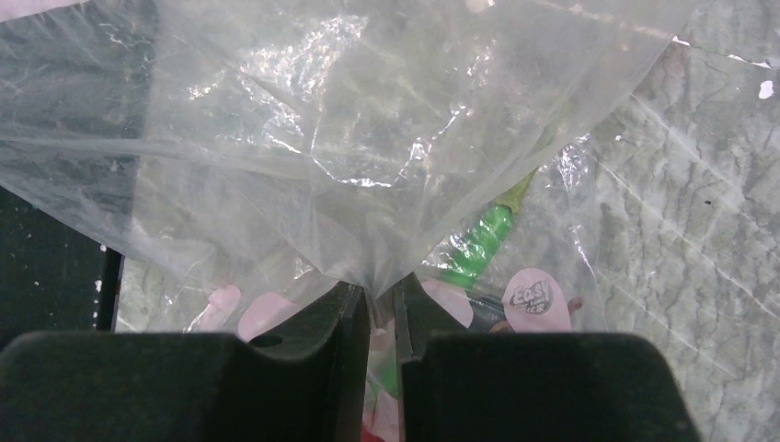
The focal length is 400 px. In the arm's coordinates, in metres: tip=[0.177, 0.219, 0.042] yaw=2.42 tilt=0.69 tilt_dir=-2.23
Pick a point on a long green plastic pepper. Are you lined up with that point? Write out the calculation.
Long green plastic pepper: pixel (469, 260)
Where the gripper would land, going straight down: (389, 246)
Gap right in the image ≈ 0.036 m
Gap up in the image ≈ -0.004 m
Image right, in the arm's axes = (cos(yaw), sin(yaw)) = (cos(2.42), sin(2.42)) = (-0.751, 0.661)
Image up, in the arm's axes = (-sin(yaw), cos(yaw)) = (-0.661, -0.751)
Move = gap right * image right + gap up * image up = 0.036 * (-0.751, 0.661) + (-0.004) * (-0.661, -0.751) = (-0.024, 0.027) m
Target = tip + move = (0.177, 0.219) + (-0.024, 0.027) = (0.153, 0.246) m
Distance to move = sqrt((-0.024)^2 + 0.027^2) = 0.036 m
Lined up (within 0.02 m)? 0.036 >= 0.02, so no
